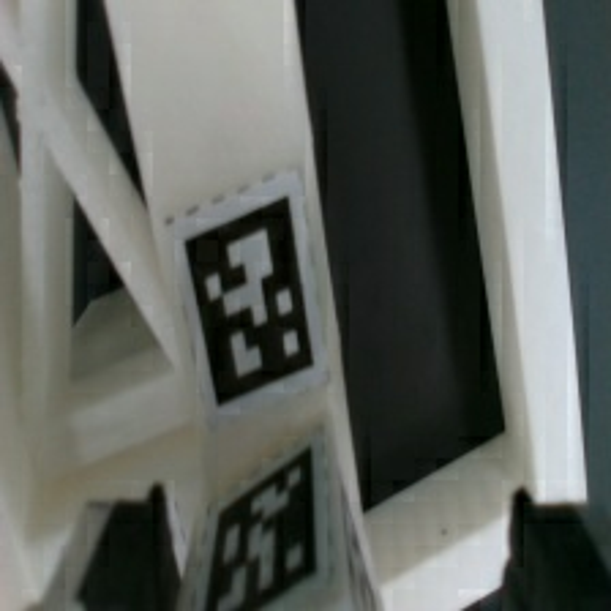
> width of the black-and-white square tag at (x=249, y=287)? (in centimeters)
2.5
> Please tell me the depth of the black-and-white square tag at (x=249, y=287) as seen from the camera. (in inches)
3.3
